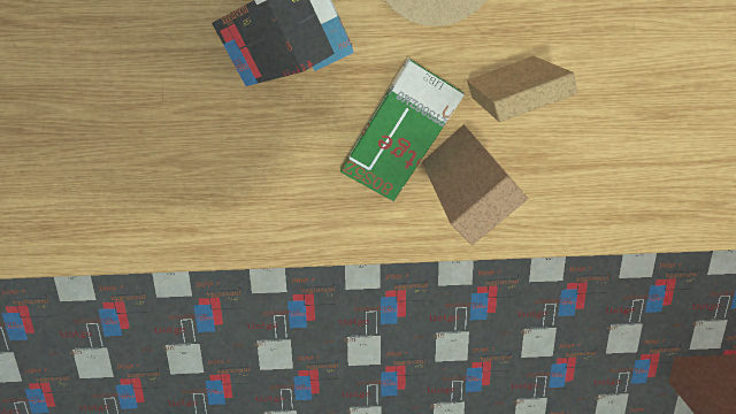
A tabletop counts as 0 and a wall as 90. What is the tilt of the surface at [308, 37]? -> 37 deg
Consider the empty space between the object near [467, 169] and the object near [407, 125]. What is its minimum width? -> 0.5 centimeters
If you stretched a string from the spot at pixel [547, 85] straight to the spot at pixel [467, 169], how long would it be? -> 7.5 centimeters
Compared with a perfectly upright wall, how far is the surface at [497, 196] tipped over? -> 89 deg
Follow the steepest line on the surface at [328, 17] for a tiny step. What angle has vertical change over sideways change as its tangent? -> 1 deg
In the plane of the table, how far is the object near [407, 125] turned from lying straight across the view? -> 59 deg
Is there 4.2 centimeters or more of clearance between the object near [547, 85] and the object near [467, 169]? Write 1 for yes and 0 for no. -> 0
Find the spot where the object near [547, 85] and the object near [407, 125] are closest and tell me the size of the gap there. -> 0.6 centimeters
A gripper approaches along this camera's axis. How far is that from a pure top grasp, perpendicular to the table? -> 23 deg
